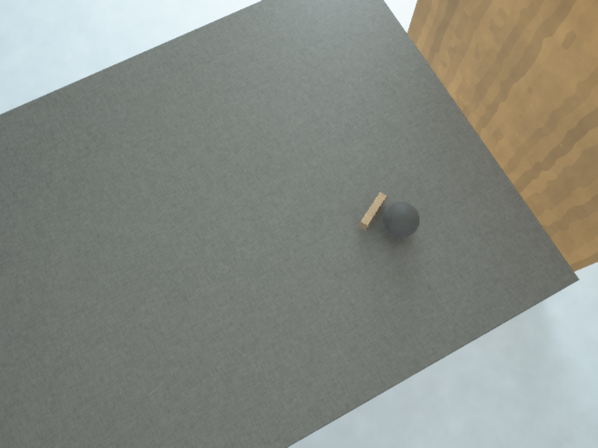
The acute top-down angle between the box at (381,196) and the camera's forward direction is 33 deg.
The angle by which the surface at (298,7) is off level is 0 deg.
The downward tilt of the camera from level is 73 deg.
